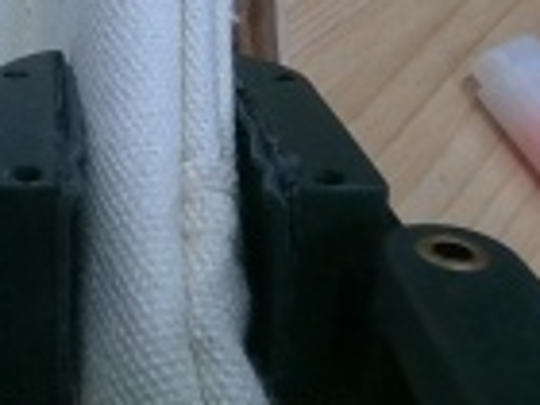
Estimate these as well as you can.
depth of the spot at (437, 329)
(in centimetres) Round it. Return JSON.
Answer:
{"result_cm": 7}
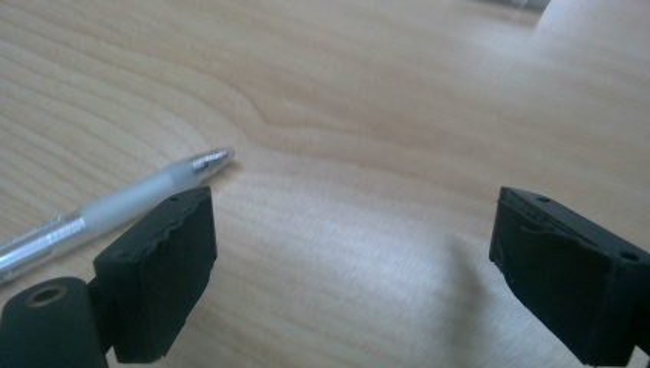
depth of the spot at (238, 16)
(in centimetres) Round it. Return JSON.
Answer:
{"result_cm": 17}
